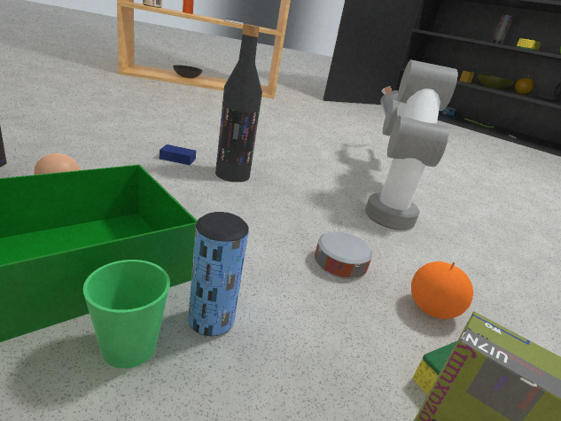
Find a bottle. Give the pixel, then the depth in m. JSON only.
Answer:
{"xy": [240, 113], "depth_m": 0.721}

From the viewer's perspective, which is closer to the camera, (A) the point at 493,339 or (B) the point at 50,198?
(A) the point at 493,339

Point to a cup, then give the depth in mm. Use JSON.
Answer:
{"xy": [128, 327], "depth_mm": 326}

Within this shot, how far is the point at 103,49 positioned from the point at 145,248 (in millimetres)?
2029

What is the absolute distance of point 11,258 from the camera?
463mm

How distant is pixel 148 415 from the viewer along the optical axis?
1.066ft

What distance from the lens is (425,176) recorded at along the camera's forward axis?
105.1cm

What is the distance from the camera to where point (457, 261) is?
2.155 feet

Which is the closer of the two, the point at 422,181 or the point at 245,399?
the point at 245,399

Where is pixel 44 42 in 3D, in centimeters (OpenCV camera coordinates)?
(-120.9, -86.4, 190.2)

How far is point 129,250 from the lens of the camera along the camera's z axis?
1.338 ft

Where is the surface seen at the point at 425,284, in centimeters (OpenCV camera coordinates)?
(19.0, 9.7, 48.6)

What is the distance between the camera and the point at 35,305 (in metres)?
0.37

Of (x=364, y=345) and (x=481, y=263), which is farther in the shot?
(x=481, y=263)

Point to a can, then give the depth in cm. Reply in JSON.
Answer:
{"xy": [343, 255], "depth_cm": 54.3}

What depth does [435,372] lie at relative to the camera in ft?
1.26

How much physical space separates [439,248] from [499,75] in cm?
169.0

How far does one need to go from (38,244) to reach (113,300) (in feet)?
0.65

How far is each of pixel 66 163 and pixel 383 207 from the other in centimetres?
56.2

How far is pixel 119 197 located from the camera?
1.881 ft
